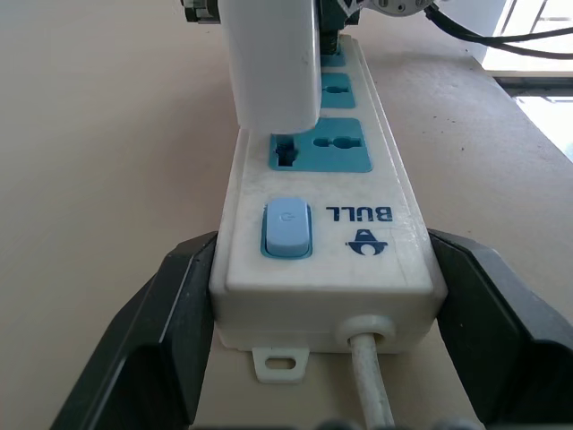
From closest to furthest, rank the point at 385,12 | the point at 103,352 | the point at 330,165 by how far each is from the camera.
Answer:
the point at 103,352 < the point at 330,165 < the point at 385,12

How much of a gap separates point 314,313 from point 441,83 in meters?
0.20

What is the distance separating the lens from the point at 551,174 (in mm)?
162

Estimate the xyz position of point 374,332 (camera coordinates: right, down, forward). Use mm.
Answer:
(22, 29, 89)

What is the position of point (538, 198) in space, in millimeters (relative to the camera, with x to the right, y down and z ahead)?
(109, -8, 151)

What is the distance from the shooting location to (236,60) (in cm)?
8.3

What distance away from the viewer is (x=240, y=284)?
82 millimetres

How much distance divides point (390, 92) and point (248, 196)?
6.08 inches

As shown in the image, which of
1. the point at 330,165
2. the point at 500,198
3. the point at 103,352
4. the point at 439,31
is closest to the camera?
the point at 103,352

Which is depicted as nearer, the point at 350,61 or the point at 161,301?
the point at 161,301

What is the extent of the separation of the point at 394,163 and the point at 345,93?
5.0 centimetres

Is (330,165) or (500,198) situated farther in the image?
(500,198)

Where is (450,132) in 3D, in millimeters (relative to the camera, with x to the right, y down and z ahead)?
(88, -45, 188)

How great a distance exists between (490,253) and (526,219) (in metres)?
0.08

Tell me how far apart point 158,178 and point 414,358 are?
5.00 inches

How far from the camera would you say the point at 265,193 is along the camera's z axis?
0.343 ft

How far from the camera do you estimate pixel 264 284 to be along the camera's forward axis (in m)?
0.08

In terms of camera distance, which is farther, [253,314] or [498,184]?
[498,184]

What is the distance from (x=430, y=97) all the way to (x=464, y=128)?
3.7 cm

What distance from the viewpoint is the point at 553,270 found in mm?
125

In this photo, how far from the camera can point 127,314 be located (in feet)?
0.21

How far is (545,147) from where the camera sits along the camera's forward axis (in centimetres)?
17.6

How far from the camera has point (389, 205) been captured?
0.10 meters
